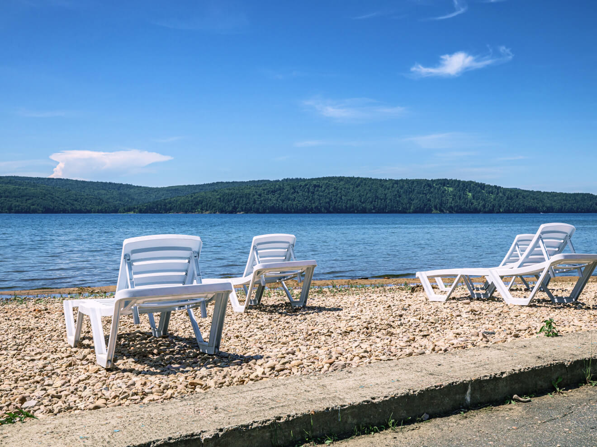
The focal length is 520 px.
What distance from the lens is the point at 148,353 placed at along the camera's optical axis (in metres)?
5.10

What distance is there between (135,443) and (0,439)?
2.34ft

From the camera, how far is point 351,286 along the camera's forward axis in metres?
13.6

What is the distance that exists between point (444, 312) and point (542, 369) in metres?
3.50

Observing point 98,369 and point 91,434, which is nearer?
point 91,434

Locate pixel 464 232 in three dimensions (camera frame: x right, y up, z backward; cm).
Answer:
(1825, -102, -5703)

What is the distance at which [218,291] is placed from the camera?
14.8ft

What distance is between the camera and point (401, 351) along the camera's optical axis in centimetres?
475

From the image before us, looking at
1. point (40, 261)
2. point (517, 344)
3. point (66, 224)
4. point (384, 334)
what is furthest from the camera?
point (66, 224)

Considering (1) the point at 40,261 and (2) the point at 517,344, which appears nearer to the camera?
(2) the point at 517,344

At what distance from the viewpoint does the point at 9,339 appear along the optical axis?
6.04 metres

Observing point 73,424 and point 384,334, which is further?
point 384,334

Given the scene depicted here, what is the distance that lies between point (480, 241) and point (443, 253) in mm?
14537

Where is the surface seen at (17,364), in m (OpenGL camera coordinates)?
(-2.58, -1.29, -4.77)

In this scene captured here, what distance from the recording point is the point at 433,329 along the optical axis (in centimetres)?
586

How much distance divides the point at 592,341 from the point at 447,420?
6.42ft

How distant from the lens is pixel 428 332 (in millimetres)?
5723

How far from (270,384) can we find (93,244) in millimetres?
35391

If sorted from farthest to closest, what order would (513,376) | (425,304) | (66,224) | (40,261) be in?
(66,224) → (40,261) → (425,304) → (513,376)

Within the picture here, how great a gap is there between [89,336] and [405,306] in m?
4.56

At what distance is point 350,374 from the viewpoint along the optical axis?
11.9 feet

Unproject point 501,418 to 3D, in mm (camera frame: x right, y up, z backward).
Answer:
(1274, -1226, -3262)

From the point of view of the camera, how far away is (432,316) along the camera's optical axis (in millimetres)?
6730
